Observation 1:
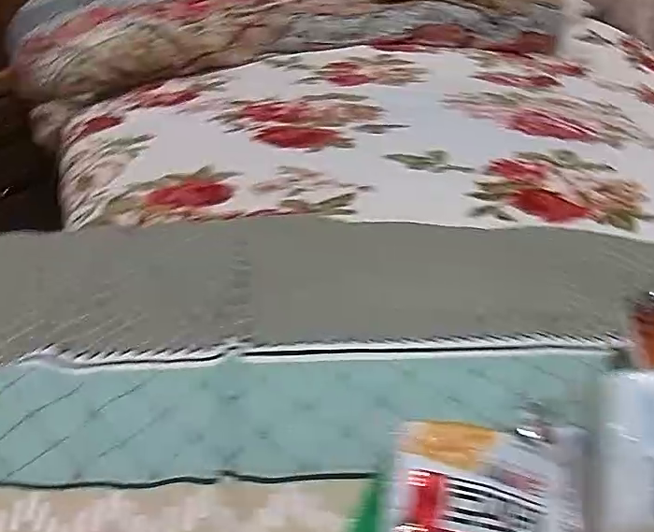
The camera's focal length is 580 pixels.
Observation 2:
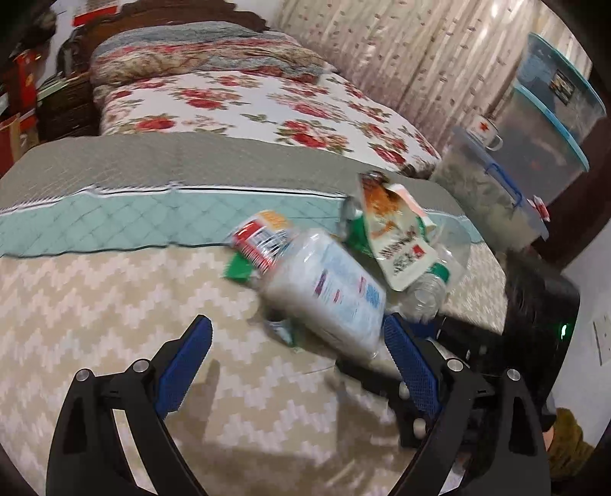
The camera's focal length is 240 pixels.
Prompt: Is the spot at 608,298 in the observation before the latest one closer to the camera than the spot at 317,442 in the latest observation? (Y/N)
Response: N

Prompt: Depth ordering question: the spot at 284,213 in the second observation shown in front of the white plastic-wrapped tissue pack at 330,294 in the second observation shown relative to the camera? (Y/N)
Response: N

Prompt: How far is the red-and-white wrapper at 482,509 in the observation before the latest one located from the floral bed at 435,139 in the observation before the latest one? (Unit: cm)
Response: 67.3

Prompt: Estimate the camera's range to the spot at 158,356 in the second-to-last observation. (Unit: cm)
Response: 30.4

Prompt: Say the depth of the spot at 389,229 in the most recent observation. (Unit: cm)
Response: 23.4

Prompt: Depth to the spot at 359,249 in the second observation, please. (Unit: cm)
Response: 24.6

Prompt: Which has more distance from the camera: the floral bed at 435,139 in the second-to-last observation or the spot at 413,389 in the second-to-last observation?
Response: floral bed at 435,139 in the second-to-last observation

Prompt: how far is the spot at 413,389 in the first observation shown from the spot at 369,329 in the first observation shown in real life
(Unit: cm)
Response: 5.4

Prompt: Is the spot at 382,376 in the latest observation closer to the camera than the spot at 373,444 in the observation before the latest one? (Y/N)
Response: Y

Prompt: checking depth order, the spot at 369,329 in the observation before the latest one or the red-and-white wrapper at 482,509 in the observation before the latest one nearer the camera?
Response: red-and-white wrapper at 482,509 in the observation before the latest one

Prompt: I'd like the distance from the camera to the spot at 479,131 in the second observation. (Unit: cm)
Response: 48.5

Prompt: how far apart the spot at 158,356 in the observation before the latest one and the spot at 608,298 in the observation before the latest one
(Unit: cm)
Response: 29.5

